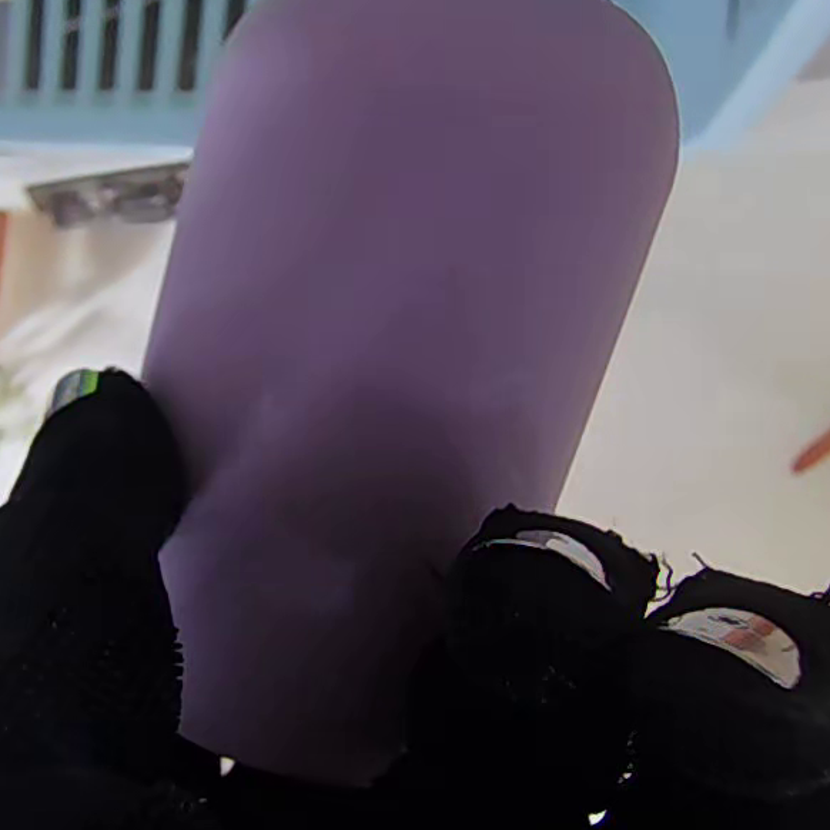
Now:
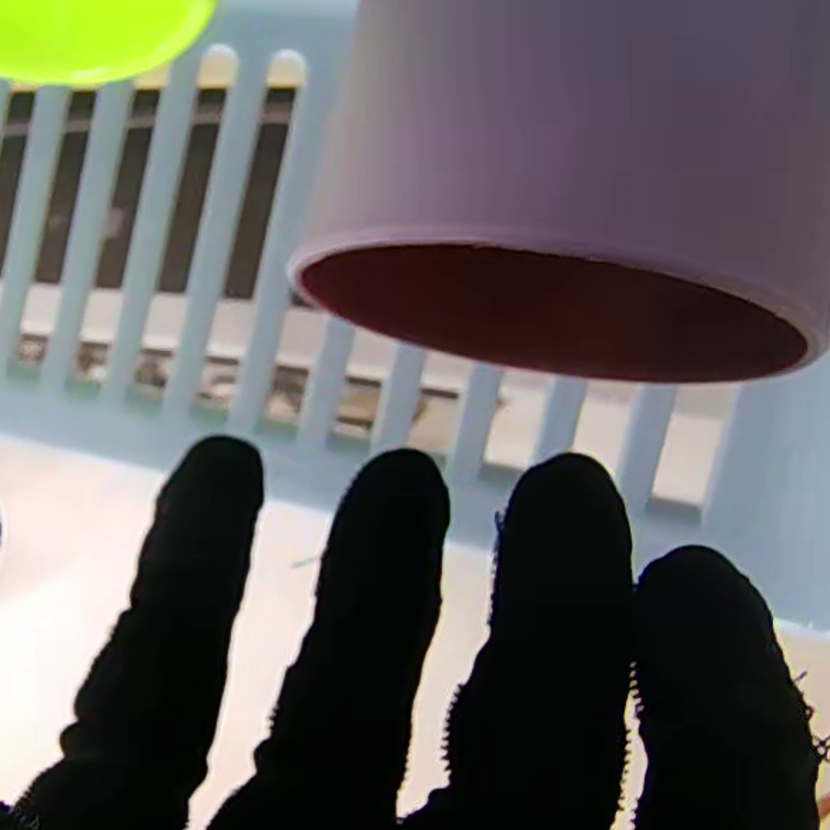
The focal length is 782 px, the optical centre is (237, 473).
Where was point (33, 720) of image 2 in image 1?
hidden
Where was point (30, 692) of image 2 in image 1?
hidden
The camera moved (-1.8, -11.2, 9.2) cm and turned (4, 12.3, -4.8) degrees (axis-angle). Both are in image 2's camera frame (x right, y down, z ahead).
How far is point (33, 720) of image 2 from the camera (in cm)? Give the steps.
Same point in image 1: hidden, so can't triangulate
Depth ≈ 45.0 cm
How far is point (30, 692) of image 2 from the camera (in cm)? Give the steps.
Same point in image 1: hidden, so can't triangulate
Depth ≈ 45.3 cm
